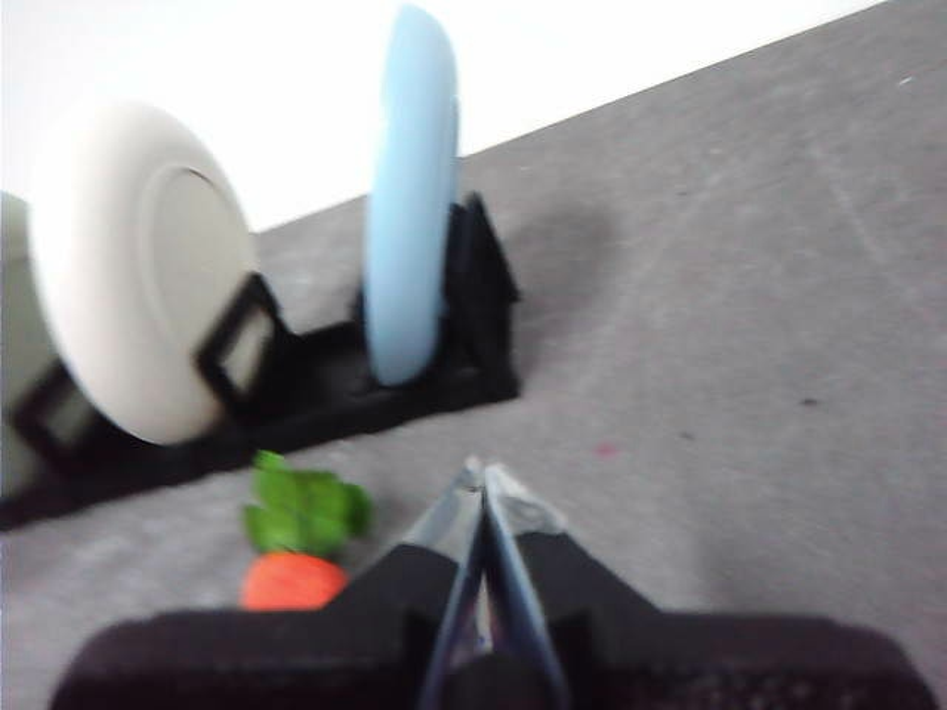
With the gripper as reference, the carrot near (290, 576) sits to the left.
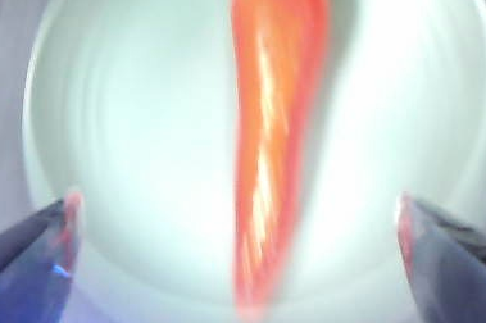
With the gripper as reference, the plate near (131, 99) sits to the left.
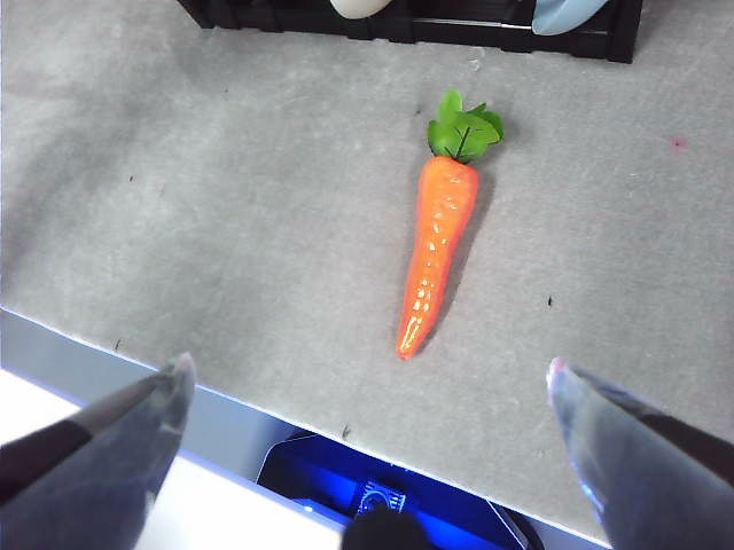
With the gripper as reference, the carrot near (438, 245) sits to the right.
